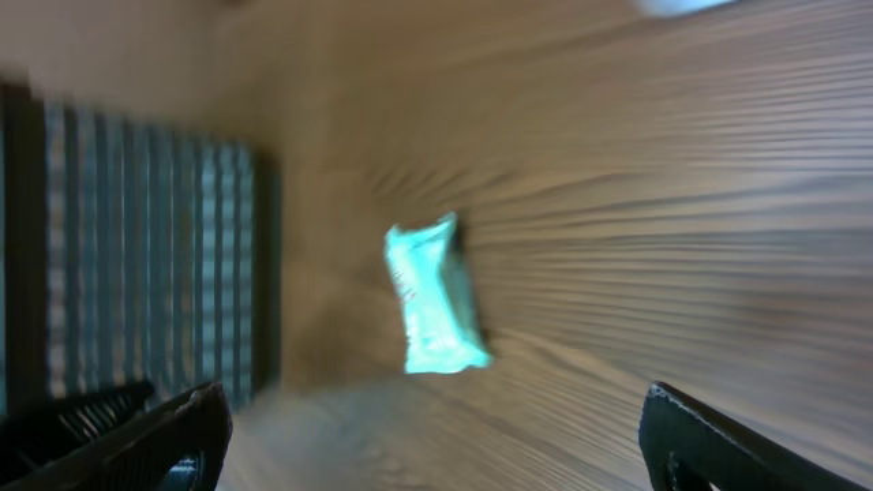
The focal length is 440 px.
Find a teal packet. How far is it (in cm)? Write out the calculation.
Pixel: (426, 263)
Opposite edges: (418, 230), (449, 372)
Span in the image = √((449 − 418)² + (372 − 230)²) = 145 px
Actual span ≈ 11.9 cm
Distance = focal length × actual span ÷ span in the image = 440 × 11.9 ÷ 145 = 36.1 cm
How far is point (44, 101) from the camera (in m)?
0.382
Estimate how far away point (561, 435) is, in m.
0.304
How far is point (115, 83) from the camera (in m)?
0.726
